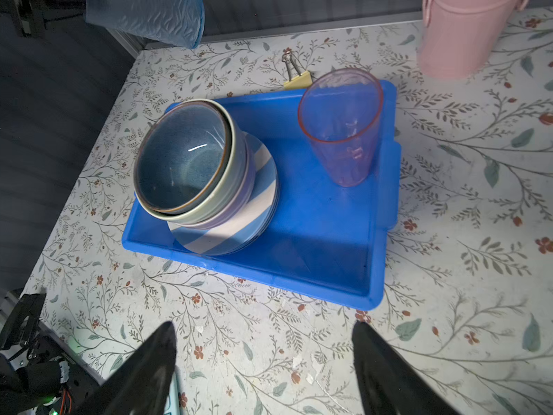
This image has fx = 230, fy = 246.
Is the spot at pixel (x=114, y=355) less than 32 centimetres away from where the picture was taken?

no

Is the spot at pixel (x=289, y=161) less than 20 centimetres away from where the picture was taken?

no

Is the spot at pixel (x=307, y=277) less than 66 centimetres away from where the picture was taken?

yes

Is the spot at pixel (x=302, y=84) less than 70 centimetres away from where the picture was taken?

yes

Is the spot at pixel (x=74, y=315) less than 20 centimetres away from where the picture was taken?

no

Is the spot at pixel (x=281, y=70) less than 60 centimetres away from where the picture was taken?

yes

What's the z-distance of the spot at pixel (x=531, y=357) from the camera? Measure in cm. Roughly is fine. Spell it out.

twenty-five centimetres

Measure the straight-line distance from the spot at pixel (x=289, y=161) to the spot at pixel (x=307, y=277). Measure in cm. Roughly is fine. Spell it out.

eighteen centimetres

